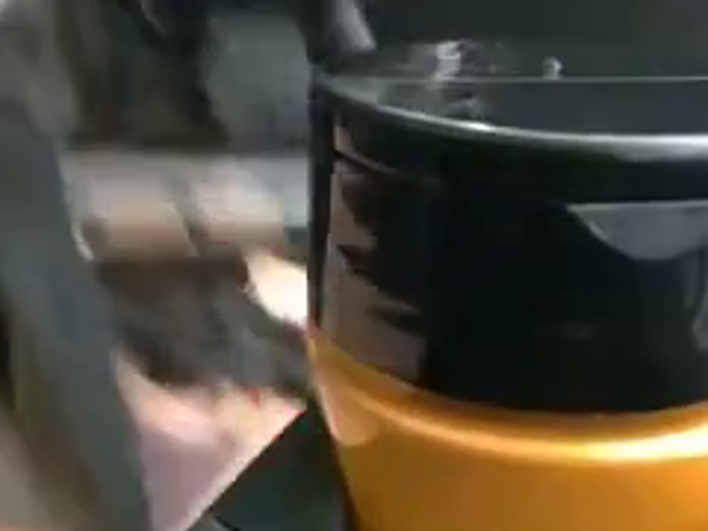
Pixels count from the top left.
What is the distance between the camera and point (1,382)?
162 mm
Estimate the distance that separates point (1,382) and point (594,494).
118 mm
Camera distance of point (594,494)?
71 mm
